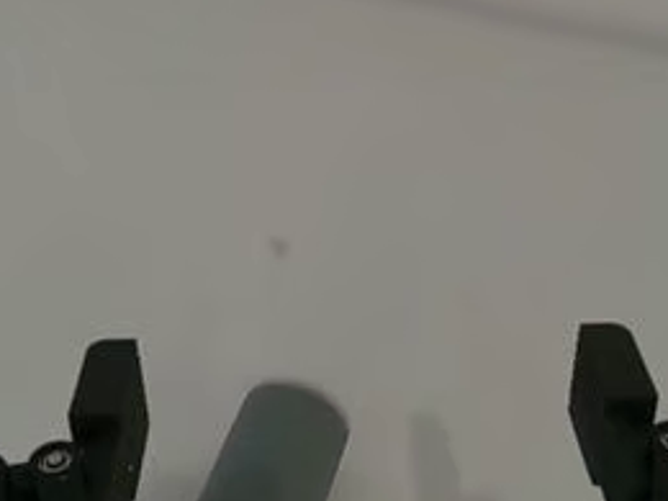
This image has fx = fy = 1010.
Q1. What's the depth to the surface at x=368, y=317? Reply in plain English.
A1. The range from the camera to the surface at x=368, y=317 is 31.2 cm.

Q2. Give me the depth of the surface at x=517, y=312. Reply in plain English.
A2. Relative to the camera, the surface at x=517, y=312 sits at a depth of 31.7 cm.

Q3. what depth is the surface at x=86, y=75 at
Reply in plain English.
A3. Along the camera's viewing axis, the surface at x=86, y=75 is 38.2 cm out.

Q4. If I'm looking through this camera, how far away is the surface at x=337, y=44? Reply in plain English.
A4. The z-distance from the camera to the surface at x=337, y=44 is 40.3 cm.

Q5. Depth reading at the surface at x=232, y=201? Reply in plain English.
A5. Judging by eye, the surface at x=232, y=201 is 34.3 cm from the camera.

Q6. depth of the surface at x=345, y=281
Reply in plain English.
A6. In camera coordinates, the surface at x=345, y=281 has a depth of 32.1 cm.

Q7. How far apart, point to point, are the surface at x=337, y=44 and the surface at x=86, y=75? Reply in plain English.
A7. The actual distance between the surface at x=337, y=44 and the surface at x=86, y=75 is close to 9.9 cm.

Q8. Estimate the camera's range to the surface at x=73, y=211. Reply in plain English.
A8. The estimated depth of the surface at x=73, y=211 from the camera is 33.5 cm.

